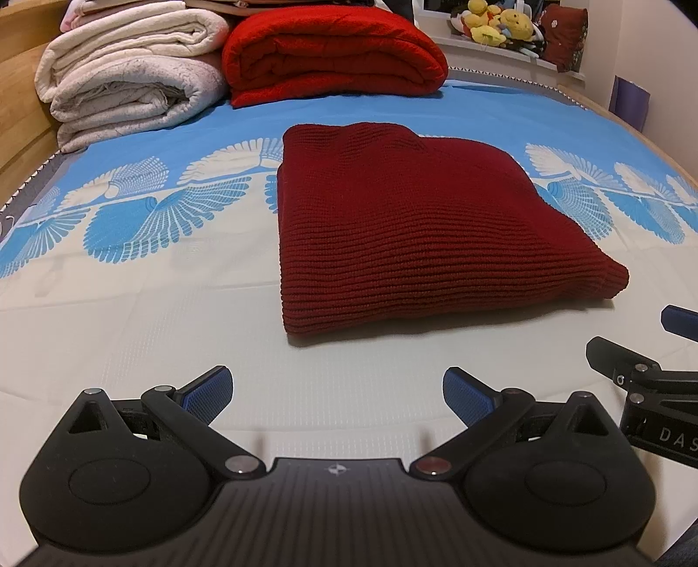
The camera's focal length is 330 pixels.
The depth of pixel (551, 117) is 0.75 m.
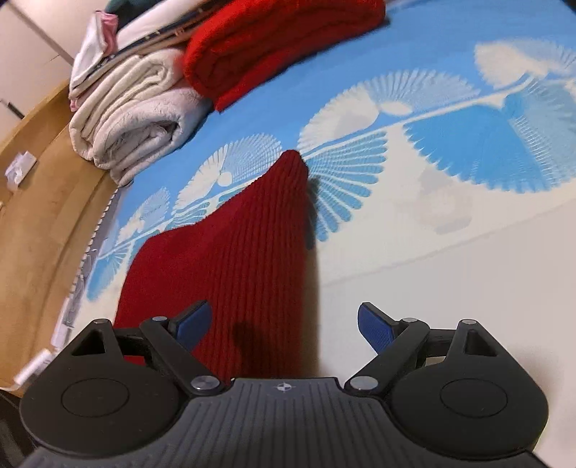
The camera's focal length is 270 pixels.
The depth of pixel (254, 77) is 0.64 m.
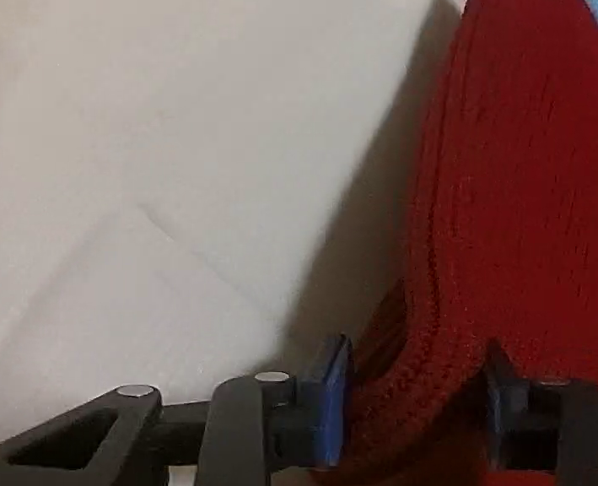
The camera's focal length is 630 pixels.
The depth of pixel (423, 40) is 0.28 m.
